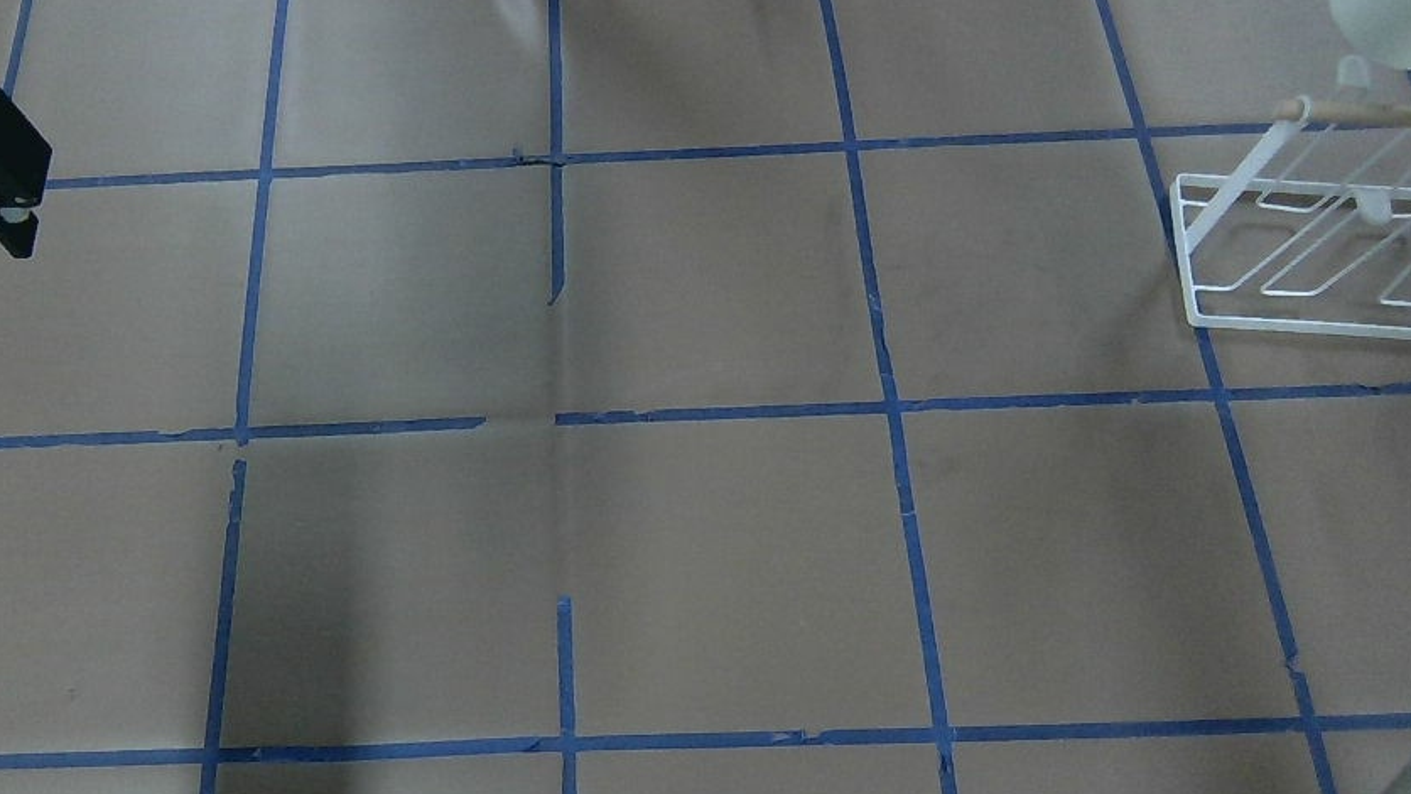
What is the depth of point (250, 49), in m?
1.047
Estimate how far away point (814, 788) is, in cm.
76.7
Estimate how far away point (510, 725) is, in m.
0.794
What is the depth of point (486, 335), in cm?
91.5
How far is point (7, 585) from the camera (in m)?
0.856
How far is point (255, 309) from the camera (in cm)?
94.2
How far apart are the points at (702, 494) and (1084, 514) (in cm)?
26.7
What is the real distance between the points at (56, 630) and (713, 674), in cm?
46.2
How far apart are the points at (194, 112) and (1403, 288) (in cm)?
97.3
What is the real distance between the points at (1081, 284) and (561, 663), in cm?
49.5
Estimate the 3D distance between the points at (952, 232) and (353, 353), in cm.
48.3
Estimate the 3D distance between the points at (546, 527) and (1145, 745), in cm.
42.0
